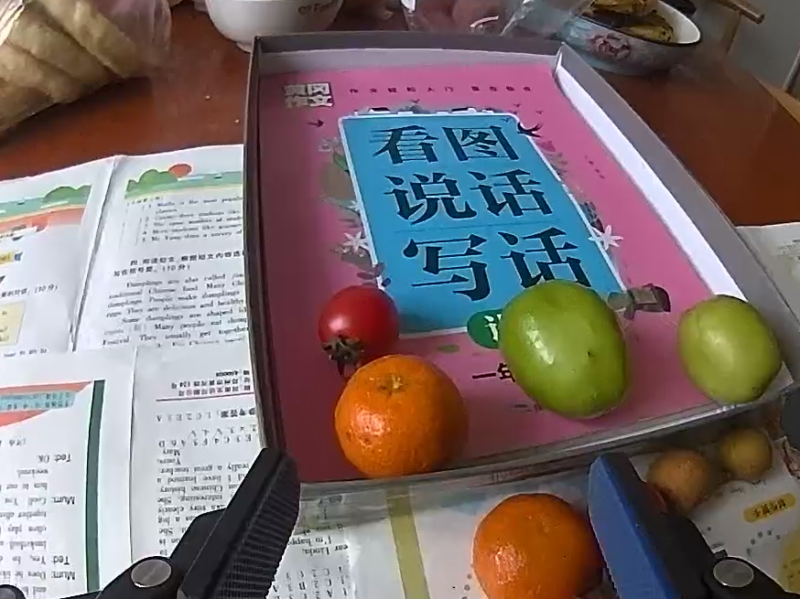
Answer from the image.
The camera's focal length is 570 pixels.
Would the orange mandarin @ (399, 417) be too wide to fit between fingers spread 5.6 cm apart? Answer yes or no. no
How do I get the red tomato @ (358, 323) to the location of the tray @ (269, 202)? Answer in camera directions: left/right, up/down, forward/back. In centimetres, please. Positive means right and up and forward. -5.6, 5.8, 6.7
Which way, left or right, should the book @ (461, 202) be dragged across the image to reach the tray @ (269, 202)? left
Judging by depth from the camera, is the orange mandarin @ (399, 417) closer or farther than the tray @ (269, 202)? closer
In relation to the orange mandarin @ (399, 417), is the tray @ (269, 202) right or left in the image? left
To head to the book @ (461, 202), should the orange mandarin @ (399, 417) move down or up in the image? up
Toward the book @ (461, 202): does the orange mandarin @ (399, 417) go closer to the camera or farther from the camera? farther
